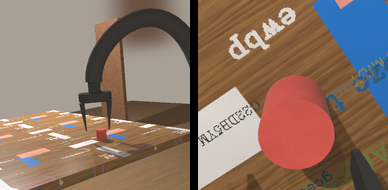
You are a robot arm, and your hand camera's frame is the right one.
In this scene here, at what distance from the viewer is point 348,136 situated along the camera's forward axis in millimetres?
200

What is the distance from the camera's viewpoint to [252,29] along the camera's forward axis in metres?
0.173

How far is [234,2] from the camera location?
167 mm

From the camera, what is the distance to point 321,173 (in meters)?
0.210
